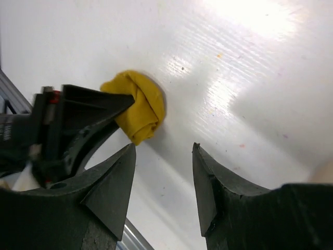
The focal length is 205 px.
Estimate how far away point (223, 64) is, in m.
0.202
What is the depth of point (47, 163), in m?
0.172
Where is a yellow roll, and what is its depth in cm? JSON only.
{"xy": [141, 107], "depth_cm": 24.9}
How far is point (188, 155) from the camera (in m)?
0.253
